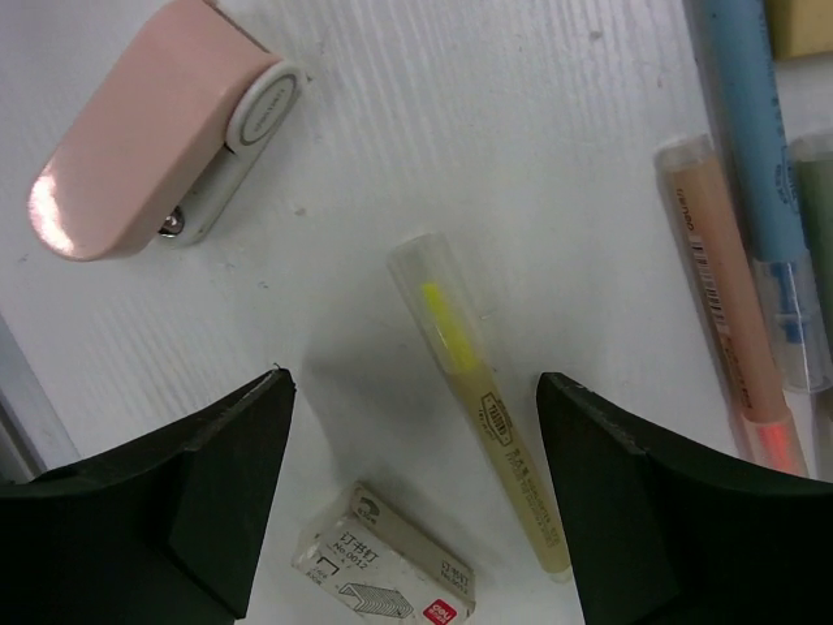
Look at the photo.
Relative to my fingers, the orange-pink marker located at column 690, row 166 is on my right.
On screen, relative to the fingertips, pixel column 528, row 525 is lower.
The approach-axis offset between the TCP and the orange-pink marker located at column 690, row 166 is 28 millimeters.
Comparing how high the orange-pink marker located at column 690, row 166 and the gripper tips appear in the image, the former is higher.
